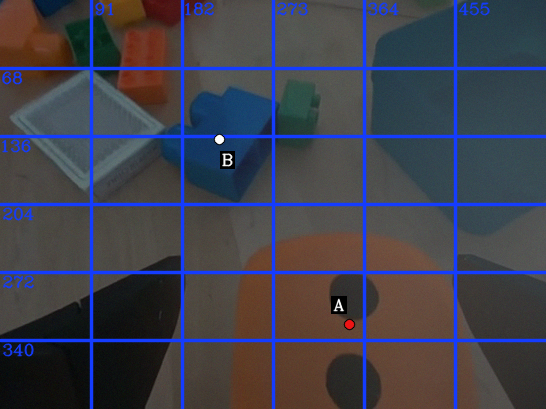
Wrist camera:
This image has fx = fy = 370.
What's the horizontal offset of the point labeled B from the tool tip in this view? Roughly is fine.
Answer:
About 49 mm to the left, I think.
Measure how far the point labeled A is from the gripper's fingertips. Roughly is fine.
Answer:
I estimate 26 mm.
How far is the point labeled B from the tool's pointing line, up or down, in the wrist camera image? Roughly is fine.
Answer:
Approximately 15 mm up.
